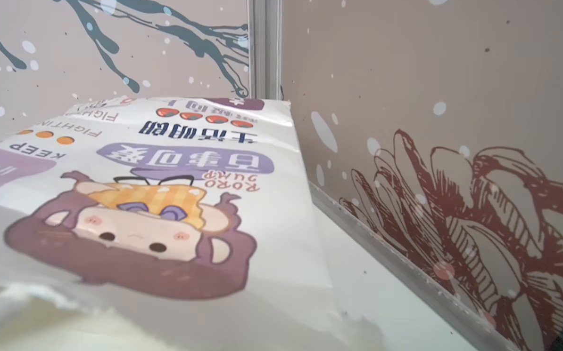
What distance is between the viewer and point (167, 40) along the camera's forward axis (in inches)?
17.60

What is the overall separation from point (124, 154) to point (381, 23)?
0.858 feet

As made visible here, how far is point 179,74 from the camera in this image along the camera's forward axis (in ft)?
1.554

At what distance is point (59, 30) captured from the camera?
1.226 feet

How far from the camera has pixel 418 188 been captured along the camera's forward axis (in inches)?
13.11

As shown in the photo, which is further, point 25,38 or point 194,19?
point 194,19

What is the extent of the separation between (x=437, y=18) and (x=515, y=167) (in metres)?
0.118

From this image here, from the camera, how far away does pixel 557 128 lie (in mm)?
231

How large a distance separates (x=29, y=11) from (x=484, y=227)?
522 mm

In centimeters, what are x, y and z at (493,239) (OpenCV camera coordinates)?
(16.4, 4.9, 28.3)

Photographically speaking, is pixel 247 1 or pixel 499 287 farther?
pixel 247 1

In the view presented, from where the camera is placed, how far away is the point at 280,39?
488 mm

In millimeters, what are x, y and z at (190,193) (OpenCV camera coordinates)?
(-46, 8, 152)

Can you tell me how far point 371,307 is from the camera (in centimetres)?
25.7

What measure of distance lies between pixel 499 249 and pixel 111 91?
1.549 ft

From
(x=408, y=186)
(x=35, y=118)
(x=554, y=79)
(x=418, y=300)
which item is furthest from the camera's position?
(x=35, y=118)

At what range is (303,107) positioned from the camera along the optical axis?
0.471 meters
